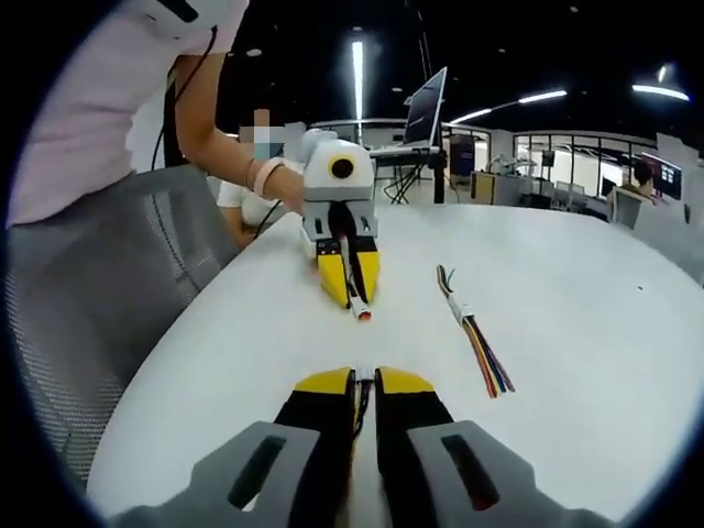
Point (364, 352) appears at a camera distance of 15 centimeters.
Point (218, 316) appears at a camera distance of 18 centimeters.
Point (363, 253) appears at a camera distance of 21 centimeters.
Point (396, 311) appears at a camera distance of 18 centimeters.
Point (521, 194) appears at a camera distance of 376 centimeters.
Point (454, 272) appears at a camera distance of 24 centimeters.
